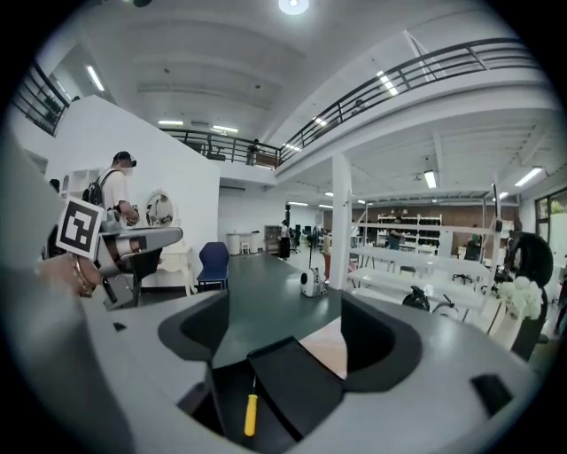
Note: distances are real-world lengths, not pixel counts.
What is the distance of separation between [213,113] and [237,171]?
409.4 cm

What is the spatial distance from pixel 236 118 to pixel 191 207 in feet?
18.87

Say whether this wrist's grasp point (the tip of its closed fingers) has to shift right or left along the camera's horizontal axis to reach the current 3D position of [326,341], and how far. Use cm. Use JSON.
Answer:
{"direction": "right", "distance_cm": 14.6}

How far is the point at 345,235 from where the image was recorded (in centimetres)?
201.9

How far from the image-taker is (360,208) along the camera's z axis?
19.508 ft

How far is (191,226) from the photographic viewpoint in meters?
1.82

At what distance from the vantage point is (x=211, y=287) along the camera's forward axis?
206.7cm

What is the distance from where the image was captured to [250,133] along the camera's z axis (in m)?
6.09

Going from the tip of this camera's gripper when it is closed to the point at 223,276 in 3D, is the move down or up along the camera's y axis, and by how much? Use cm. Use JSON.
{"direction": "down", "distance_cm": 56.8}

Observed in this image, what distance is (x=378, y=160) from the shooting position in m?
2.42

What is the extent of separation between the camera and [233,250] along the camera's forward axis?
443.2 centimetres

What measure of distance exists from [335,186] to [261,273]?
7.803 ft

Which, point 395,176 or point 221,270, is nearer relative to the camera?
point 221,270

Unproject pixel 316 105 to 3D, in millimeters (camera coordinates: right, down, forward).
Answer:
(1291, -5221, 4424)

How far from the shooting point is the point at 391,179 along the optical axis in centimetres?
320.6

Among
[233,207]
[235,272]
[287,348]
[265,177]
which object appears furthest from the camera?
[233,207]

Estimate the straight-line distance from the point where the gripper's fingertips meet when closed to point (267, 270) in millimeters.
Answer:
3239

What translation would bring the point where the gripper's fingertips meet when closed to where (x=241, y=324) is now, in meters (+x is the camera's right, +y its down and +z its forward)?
(-0.515, 1.051, 1.235)

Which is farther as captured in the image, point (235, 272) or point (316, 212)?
point (316, 212)

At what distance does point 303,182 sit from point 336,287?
356.1cm

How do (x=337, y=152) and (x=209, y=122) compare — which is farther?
(x=209, y=122)

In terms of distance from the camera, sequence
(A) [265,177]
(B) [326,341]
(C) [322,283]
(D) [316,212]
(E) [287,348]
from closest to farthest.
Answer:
(E) [287,348] → (B) [326,341] → (C) [322,283] → (A) [265,177] → (D) [316,212]

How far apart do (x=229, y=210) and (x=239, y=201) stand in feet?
1.71

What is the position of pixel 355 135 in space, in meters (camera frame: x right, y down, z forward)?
(1.070, -1.454, 1.686)

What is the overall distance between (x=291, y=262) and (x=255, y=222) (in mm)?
2068

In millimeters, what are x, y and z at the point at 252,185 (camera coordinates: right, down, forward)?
(-1305, -1724, 5065)

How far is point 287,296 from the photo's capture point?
203.6 cm
